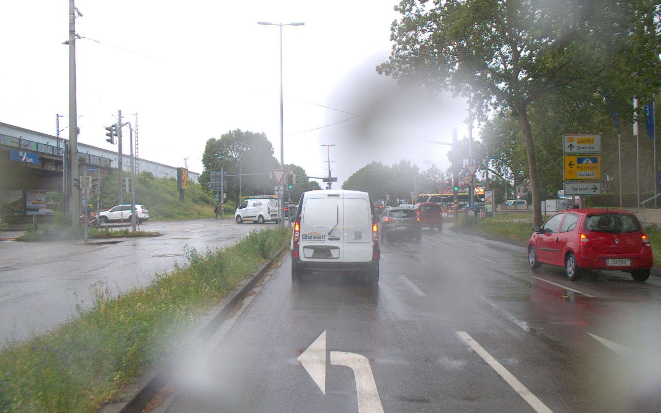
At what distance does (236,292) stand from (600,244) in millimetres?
7323

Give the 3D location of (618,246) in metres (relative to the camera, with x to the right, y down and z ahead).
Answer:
(5.76, 0.76, 11.90)

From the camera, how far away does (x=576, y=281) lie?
12.1 metres

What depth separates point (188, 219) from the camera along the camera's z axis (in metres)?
73.0

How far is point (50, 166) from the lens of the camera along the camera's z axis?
60408 millimetres

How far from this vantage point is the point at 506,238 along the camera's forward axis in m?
25.8

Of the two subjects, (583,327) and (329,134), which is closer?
(583,327)

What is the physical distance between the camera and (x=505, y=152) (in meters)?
23.8

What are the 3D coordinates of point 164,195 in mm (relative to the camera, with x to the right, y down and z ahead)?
(-20540, -1297, 74279)

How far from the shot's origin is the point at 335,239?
36.2ft

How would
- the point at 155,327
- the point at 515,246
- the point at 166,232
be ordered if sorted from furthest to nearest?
1. the point at 166,232
2. the point at 515,246
3. the point at 155,327

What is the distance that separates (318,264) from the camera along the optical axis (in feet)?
36.1

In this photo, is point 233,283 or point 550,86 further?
point 550,86

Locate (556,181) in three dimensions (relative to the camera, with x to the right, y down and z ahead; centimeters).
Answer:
(883, -94, 2327)

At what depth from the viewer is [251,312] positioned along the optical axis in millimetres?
8414

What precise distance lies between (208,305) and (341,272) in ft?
12.6

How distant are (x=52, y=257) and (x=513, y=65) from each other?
1904cm

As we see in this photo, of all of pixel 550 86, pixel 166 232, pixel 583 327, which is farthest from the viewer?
pixel 166 232

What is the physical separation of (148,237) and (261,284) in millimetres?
23203

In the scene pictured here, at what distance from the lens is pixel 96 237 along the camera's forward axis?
32.1 meters

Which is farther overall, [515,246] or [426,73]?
[426,73]

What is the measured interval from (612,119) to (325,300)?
77.0 ft

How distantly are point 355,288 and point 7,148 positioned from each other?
50.6 meters
